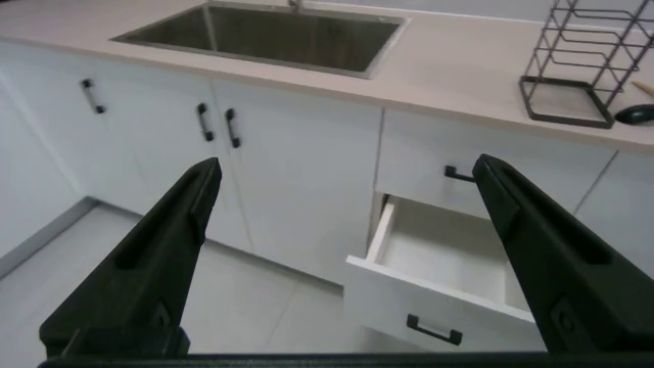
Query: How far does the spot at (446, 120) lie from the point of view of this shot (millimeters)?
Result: approx. 592 millimeters
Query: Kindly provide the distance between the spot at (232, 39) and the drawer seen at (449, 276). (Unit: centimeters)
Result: approx. 97.2 centimeters
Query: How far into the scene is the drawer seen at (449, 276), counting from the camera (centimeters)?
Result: approx. 79.5 centimeters
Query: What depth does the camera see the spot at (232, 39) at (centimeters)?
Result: approx. 109.8 centimeters
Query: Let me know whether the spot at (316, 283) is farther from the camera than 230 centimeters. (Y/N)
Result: N
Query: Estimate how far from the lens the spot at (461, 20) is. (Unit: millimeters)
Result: approx. 947 millimeters
